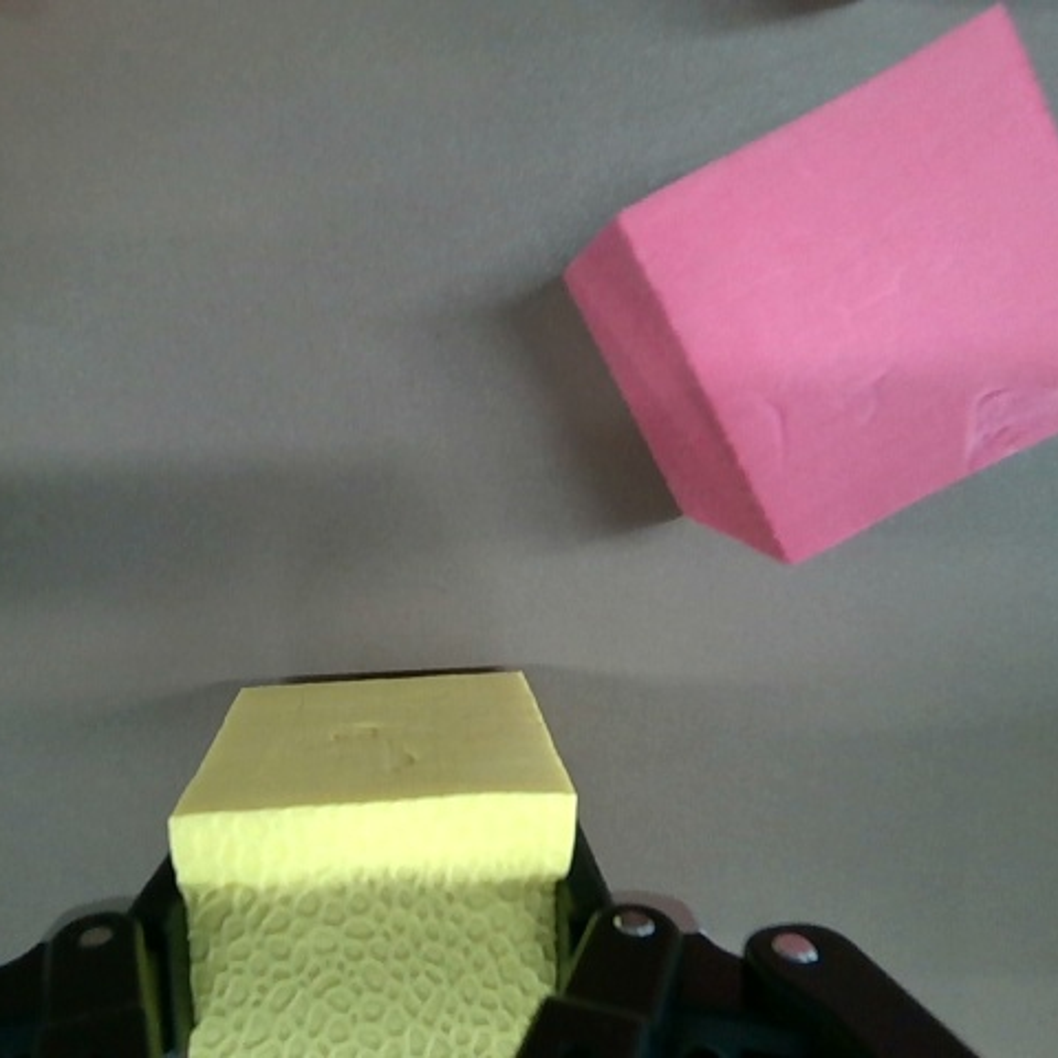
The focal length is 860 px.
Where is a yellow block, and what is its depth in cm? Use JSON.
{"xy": [375, 847], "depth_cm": 12.5}
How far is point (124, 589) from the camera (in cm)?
19.2
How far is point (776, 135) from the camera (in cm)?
11.9
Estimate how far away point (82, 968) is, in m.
0.105
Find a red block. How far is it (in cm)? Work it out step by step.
Pixel: (867, 287)
Edge pixels: (776, 130), (956, 481)
Size in the image = sqrt((956 - 776)^2 + (481 - 130)^2) = 394 px
True size: about 5.8 cm
Depth = focal length * true size / size in the image = 860 * 5.8 / 394 = 12.7 cm
